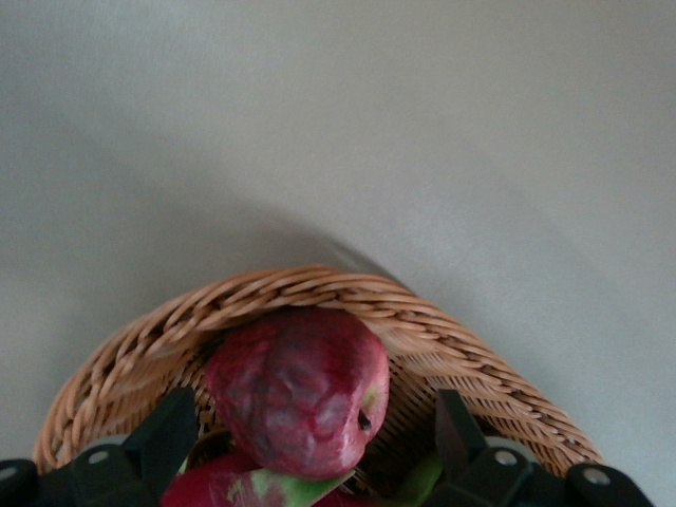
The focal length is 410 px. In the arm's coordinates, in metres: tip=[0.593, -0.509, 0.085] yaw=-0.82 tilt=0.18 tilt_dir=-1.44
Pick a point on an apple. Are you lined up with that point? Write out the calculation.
Apple: at (301, 393)
Spot straight below the gripper: (315, 412)
Error right in the image ≈ -0.006 m
Error up in the image ≈ 0.013 m
Image right, in the arm's axes = (cos(yaw), sin(yaw)) = (cos(-0.82), sin(-0.82)) = (0.682, -0.731)
Image up, in the arm's axes = (-sin(yaw), cos(yaw)) = (0.731, 0.682)
Move = error right × image right + error up × image up = -0.006 × (0.682, -0.731) + 0.013 × (0.731, 0.682) = (0.005, 0.013) m
Goal = tip + move = (0.593, -0.509) + (0.005, 0.013) = (0.598, -0.496) m
Length of the move = √(0.005² + 0.013²) = 0.014 m
Lined up (within 0.02 m)? 0.014 < 0.02, so yes
